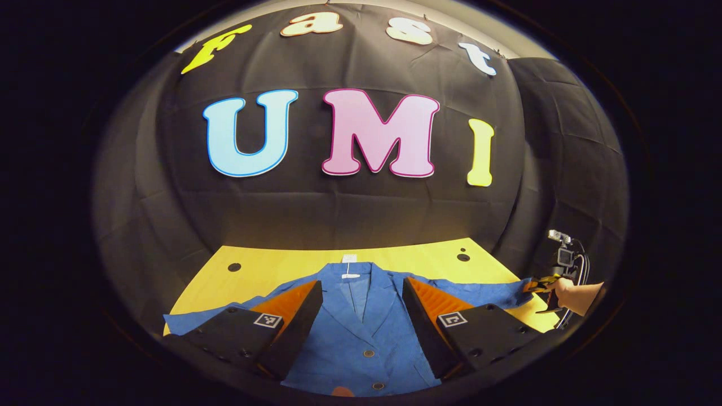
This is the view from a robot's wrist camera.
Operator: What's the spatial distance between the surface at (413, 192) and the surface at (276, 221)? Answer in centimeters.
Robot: ~49 centimeters
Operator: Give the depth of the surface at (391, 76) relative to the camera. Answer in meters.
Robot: ~0.43 meters
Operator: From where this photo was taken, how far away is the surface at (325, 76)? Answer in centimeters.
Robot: ~41 centimeters
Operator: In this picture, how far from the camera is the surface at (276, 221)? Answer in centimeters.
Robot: ~57 centimeters
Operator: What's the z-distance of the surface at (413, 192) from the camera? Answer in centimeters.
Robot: ~60 centimeters
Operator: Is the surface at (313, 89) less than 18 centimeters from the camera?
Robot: No
